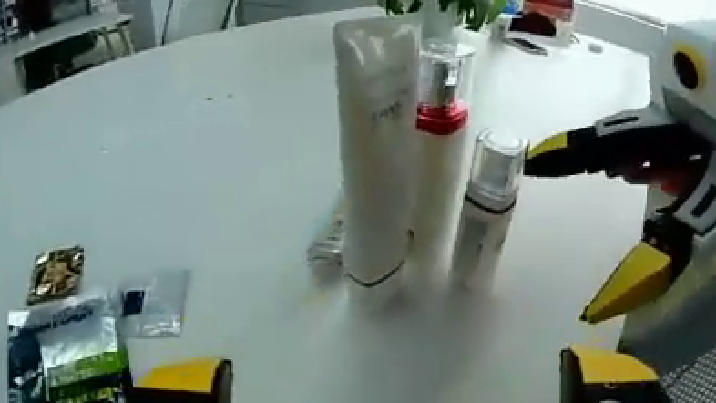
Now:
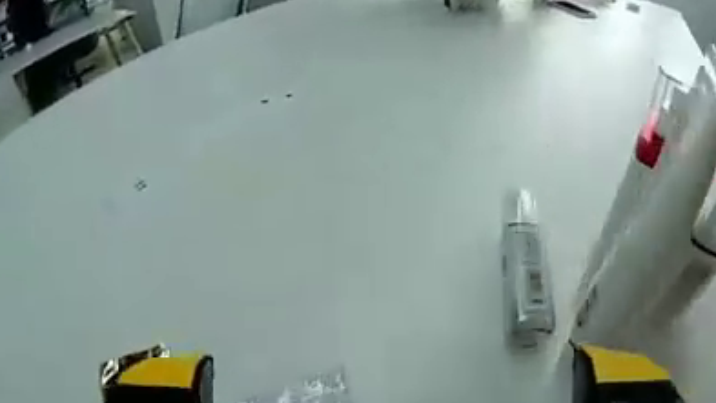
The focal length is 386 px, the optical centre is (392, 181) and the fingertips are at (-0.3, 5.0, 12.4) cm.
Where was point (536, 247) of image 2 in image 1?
[345, 201]
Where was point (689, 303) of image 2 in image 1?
[489, 258]
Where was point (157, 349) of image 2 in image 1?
[77, 248]
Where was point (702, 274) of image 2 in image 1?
[481, 229]
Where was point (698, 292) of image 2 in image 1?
[489, 247]
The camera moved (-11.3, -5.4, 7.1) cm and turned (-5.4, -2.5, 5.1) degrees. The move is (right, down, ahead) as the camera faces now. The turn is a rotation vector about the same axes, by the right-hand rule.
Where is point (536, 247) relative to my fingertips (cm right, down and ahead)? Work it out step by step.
Same point in image 1: (345, 201)
Lens distortion: small
Corrected for the turn = (345, 201) rotated by (5.4, 2.5, -5.1) degrees = (362, 168)
Shift in x = 362 - 536 = -174 px
Pixels from centre = 362 - 392 = -30 px
Depth = (focal length × move right - pixels from centre × move ahead) / shift = (386 × (-11.3) - (-30) × 7.1) / (-174) = (-4361.8 - (-213)) / (-174) = -4148.8 / (-174) = 23.8 cm
Right of the camera ≈ 9.5 cm
Down from the camera ≈ 4.3 cm
From the fingertips = (right, down, depth) - fingertips = (9.5, 4.3, 23.8) - (-0.3, 5.0, 12.4) = (9.8, -0.7, 11.4) cm
Would closing now pinch that exact spot? no
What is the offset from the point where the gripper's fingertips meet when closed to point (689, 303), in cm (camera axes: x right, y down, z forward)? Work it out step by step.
Same point in image 1: (489, 258)
Lens distortion: too large to triangulate
Depth by eye ≈ 17.6 cm
Right of the camera ≈ 18.4 cm
Down from the camera ≈ 7.5 cm
From the fingertips = (right, down, depth) - fingertips = (18.4, 7.5, 17.6) - (-0.3, 5.0, 12.4) = (18.7, 2.5, 5.2) cm
Would closing now pinch that exact spot? no
